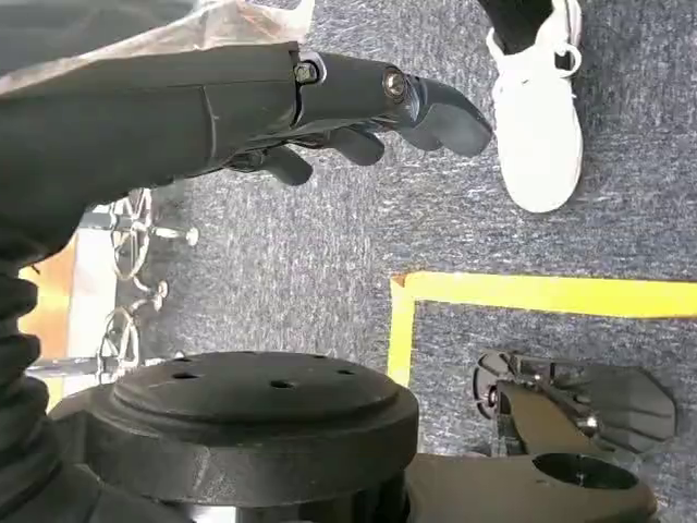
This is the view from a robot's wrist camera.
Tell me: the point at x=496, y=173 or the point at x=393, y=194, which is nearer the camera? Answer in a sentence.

Of the point at x=496, y=173 and the point at x=393, y=194, the shallower in depth is the point at x=496, y=173.

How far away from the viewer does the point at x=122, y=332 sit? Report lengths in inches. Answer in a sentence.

Seen from the camera, the point at x=122, y=332 lies at a depth of 54.4 inches.

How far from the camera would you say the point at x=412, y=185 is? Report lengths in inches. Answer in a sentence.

The camera sees the point at x=412, y=185 at a depth of 29.7 inches.

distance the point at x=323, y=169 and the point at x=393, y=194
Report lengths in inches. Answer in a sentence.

The distance from the point at x=323, y=169 to the point at x=393, y=194 is 7.3 inches.

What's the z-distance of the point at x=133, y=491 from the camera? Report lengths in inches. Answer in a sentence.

The z-distance from the camera to the point at x=133, y=491 is 4.5 inches.

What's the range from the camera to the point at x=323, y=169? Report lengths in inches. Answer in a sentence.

The range from the camera to the point at x=323, y=169 is 35.5 inches.

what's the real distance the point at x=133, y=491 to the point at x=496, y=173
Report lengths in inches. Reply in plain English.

Straight-line distance, the point at x=133, y=491 to the point at x=496, y=173: 24.5 inches.

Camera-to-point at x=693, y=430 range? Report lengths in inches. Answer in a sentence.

From where the picture was taken, the point at x=693, y=430 is about 18.6 inches away.

